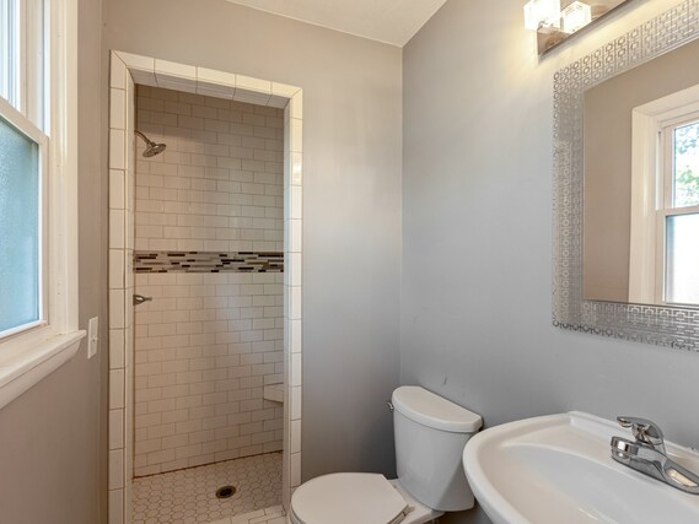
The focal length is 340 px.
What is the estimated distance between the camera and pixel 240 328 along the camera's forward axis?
234 cm

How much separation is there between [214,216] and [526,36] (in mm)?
1913

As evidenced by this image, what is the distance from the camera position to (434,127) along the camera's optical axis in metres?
1.59

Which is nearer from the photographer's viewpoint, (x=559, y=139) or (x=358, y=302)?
(x=559, y=139)

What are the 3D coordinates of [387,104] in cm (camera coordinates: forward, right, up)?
(182, 20, 83)

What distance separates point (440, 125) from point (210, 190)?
151 centimetres

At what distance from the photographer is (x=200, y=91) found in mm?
1527

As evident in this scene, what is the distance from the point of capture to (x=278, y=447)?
2.43m

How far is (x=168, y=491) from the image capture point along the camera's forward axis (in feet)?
6.51

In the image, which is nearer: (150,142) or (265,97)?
(265,97)

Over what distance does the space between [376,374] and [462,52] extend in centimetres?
153

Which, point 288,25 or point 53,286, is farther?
point 288,25

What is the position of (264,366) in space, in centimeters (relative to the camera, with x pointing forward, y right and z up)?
(241, -60, -74)

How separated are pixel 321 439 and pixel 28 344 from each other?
1328mm

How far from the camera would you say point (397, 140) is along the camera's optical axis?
1.83m

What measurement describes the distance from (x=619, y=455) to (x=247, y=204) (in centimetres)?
221

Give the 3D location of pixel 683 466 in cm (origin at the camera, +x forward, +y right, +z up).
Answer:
(73, 70, -43)

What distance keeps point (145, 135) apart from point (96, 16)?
0.99 meters

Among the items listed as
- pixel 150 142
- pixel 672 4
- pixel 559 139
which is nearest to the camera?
pixel 672 4

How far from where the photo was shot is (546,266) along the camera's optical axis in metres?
1.07

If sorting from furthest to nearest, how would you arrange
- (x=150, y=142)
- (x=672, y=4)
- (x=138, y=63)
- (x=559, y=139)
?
1. (x=150, y=142)
2. (x=138, y=63)
3. (x=559, y=139)
4. (x=672, y=4)

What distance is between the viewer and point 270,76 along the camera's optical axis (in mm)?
1586

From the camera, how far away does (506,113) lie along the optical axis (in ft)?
4.01
